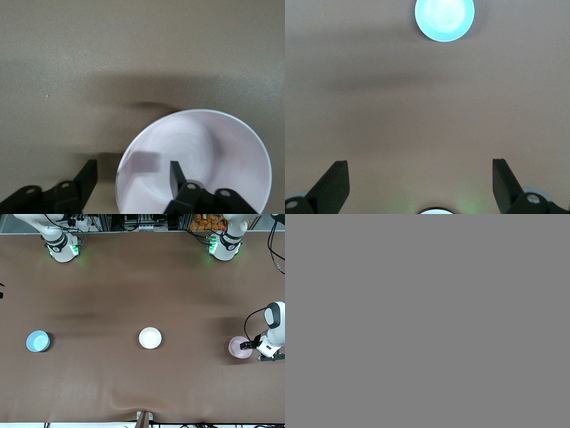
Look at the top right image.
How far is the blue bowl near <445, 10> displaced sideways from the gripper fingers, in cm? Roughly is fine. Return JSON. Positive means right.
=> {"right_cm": 3}
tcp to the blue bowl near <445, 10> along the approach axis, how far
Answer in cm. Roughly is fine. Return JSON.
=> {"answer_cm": 38}
